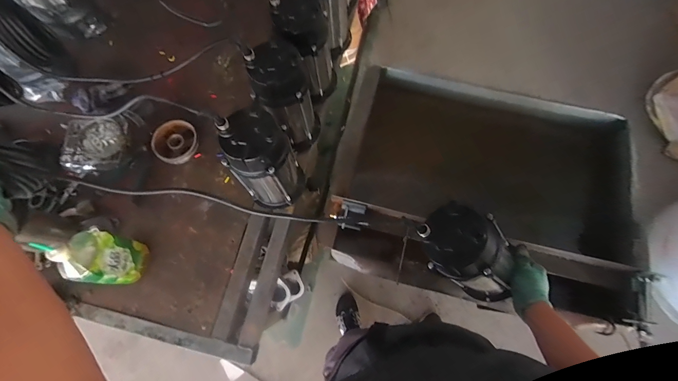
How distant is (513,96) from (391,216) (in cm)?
51.4

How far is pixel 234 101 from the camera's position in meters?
0.900

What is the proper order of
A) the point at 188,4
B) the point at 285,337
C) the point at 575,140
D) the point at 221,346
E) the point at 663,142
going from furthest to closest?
1. the point at 663,142
2. the point at 285,337
3. the point at 188,4
4. the point at 575,140
5. the point at 221,346

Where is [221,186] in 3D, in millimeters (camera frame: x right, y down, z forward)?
(-310, -10, 802)

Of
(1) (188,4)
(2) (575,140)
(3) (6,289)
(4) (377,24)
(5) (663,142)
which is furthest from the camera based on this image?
(4) (377,24)

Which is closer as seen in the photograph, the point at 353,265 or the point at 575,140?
the point at 353,265

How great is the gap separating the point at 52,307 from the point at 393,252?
2.510ft

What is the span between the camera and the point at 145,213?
0.783 m

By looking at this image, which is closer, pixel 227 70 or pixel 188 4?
pixel 227 70

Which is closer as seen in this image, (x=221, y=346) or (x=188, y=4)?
(x=221, y=346)

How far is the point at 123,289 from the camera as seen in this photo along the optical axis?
0.728m

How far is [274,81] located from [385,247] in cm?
58.0

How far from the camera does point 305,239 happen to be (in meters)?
1.455

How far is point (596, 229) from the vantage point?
92.0 centimetres

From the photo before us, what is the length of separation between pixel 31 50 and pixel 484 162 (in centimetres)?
112.9

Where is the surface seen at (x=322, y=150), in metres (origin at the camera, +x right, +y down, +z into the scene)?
(-0.093, -0.228, 1.749)

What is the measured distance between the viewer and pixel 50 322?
0.995ft

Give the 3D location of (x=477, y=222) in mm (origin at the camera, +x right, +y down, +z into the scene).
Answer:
(226, 51, 497)

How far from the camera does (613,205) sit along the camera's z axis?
2.900 feet

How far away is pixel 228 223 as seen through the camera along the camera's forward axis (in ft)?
2.500

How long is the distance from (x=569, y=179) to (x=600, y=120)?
18.3cm

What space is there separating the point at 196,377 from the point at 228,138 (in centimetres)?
139.7

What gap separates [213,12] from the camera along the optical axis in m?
0.988
